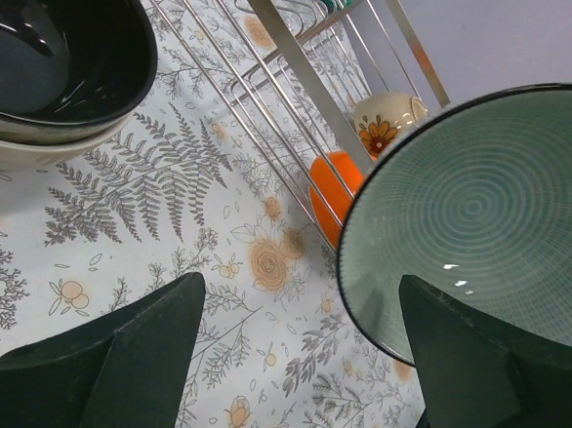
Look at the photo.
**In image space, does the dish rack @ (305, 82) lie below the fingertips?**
No.

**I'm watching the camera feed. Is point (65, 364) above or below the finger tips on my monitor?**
In the photo, point (65, 364) is below the finger tips.

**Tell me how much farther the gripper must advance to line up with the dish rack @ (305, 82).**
Roughly 6.1 inches ahead of the tips.

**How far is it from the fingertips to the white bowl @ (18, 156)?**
It's 5.0 inches.

